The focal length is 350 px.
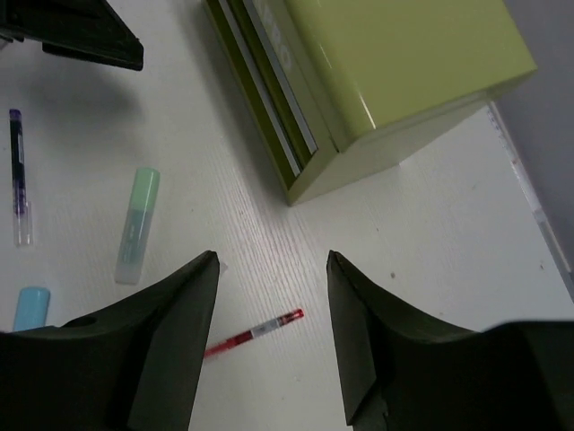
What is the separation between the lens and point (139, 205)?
36.6cm

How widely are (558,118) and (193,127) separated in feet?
1.404

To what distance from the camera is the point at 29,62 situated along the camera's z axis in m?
0.377

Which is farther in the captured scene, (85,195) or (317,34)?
(85,195)

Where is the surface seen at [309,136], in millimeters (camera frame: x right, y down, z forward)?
(17, -64, 270)

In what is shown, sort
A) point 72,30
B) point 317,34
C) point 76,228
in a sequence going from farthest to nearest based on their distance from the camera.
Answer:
point 76,228
point 72,30
point 317,34

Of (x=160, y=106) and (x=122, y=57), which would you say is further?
(x=160, y=106)

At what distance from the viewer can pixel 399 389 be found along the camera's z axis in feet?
0.196

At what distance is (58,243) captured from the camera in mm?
352

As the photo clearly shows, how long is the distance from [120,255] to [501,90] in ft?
1.193

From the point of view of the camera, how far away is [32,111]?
14.52 inches

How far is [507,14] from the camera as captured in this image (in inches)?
9.17

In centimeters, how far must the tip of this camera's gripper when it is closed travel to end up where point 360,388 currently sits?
7.3

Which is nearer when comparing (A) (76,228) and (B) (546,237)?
(A) (76,228)

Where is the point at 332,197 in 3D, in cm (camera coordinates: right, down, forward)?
(5.2, -2.8, 41.0)

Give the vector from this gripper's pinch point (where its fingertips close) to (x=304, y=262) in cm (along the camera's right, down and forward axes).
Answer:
(2.5, 3.0, 24.3)

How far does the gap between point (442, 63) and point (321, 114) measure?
0.081 meters

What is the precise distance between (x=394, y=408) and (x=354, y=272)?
0.179ft

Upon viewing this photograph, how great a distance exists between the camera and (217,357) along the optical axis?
359 mm

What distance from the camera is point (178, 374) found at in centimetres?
9.6

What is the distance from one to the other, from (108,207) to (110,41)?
0.178m

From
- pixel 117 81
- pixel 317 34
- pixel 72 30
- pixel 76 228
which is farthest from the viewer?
pixel 117 81

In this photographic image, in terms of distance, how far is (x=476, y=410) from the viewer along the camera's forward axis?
0.041 meters

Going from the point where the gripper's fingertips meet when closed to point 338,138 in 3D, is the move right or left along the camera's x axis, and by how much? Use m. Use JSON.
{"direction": "right", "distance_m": 0.039}

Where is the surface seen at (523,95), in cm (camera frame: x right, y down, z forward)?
(29.9, -15.9, 44.0)

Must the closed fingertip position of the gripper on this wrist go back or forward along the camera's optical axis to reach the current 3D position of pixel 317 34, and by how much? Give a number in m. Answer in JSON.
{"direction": "forward", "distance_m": 0.062}

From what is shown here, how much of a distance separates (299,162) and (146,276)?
19.4 cm
